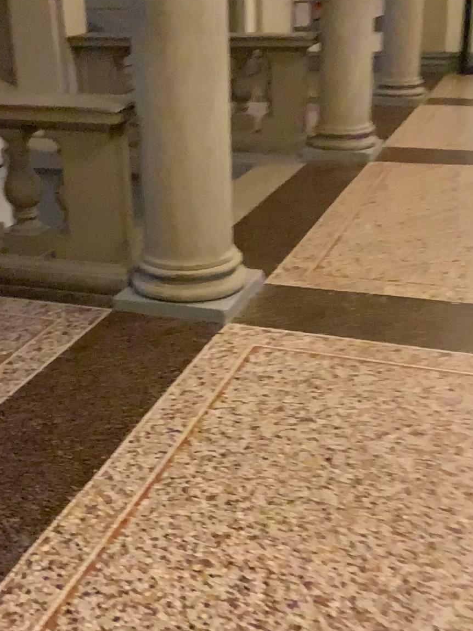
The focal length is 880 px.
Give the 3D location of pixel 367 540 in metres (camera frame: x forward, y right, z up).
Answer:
(2.31, 0.34, -0.59)

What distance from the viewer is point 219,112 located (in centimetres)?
359

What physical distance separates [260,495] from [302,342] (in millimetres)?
1056

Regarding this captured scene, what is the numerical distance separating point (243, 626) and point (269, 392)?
117 centimetres

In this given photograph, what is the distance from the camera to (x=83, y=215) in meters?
3.95

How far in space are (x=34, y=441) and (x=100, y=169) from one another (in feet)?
4.91

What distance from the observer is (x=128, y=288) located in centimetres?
390

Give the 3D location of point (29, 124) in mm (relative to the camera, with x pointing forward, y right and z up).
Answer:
(3931, -931, 862)

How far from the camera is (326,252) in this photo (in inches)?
176

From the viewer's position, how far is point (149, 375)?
3.22m

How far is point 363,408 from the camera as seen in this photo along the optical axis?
2.98 meters

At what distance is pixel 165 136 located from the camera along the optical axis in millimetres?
3538

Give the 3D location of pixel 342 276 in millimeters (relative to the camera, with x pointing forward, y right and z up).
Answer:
(4143, 501, 182)

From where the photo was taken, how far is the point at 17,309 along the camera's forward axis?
3.86 m

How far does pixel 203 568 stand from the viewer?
7.23 feet
